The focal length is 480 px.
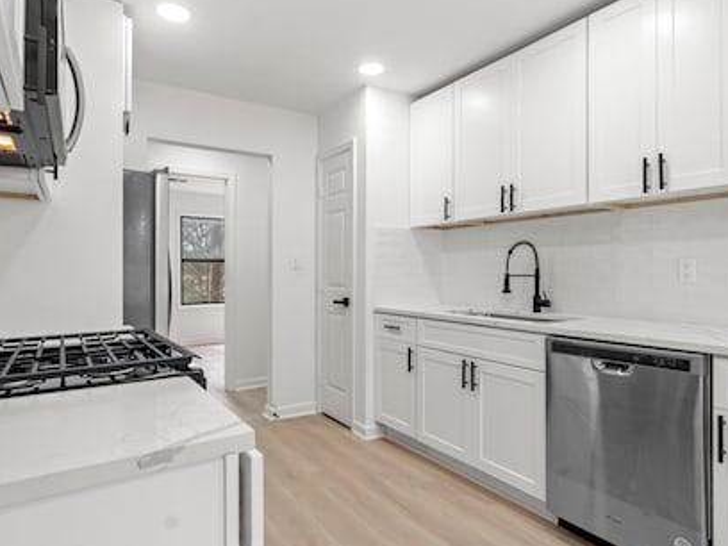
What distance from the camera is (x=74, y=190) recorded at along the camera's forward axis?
220 cm

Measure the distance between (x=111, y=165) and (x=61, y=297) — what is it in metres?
0.64

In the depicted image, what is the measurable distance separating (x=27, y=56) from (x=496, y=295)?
283 centimetres

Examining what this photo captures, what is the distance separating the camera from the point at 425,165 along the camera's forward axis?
11.3ft

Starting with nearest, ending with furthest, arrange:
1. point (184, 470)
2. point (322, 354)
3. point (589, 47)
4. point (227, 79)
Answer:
point (184, 470)
point (589, 47)
point (227, 79)
point (322, 354)

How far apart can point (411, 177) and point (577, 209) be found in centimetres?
139

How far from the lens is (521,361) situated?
2.30 meters

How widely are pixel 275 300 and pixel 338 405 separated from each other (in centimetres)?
98

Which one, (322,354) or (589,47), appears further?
(322,354)

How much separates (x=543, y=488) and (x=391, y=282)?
1743 mm

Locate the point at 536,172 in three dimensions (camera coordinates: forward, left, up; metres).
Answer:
(2.62, -0.95, 0.55)

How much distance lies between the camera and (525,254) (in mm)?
3035

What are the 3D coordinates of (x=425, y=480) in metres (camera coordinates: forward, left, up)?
(2.67, -0.35, -1.18)

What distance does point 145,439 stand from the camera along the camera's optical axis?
706 millimetres

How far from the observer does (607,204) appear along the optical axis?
2.32 metres

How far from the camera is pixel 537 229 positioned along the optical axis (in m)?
2.95

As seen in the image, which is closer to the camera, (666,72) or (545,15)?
(666,72)

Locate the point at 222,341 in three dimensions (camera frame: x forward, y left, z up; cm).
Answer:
(805, 234, -115)

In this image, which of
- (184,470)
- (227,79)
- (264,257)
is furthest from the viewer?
(264,257)

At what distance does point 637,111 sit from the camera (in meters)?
2.13

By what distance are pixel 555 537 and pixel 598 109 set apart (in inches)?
78.3

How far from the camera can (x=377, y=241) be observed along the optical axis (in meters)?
3.46

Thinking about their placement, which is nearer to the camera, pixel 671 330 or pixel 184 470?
pixel 184 470
